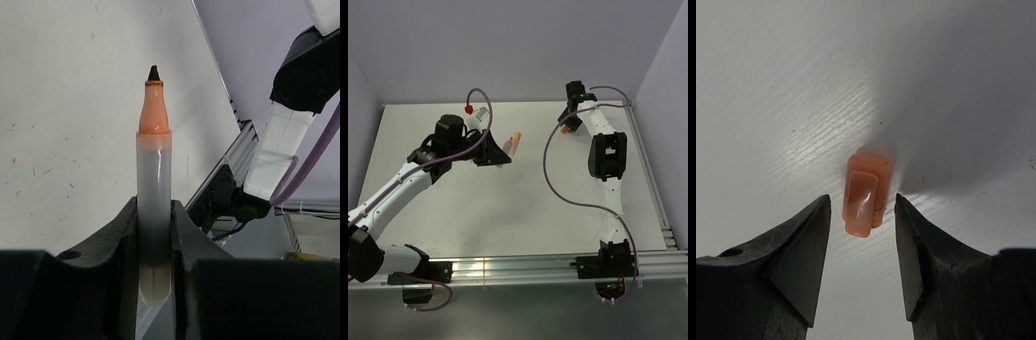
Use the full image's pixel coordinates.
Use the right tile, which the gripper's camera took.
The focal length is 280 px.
<question>How far back from the lens is the short solid-orange plastic cap at pixel (866,185)?</question>
<answer>Roughly 6 inches</answer>
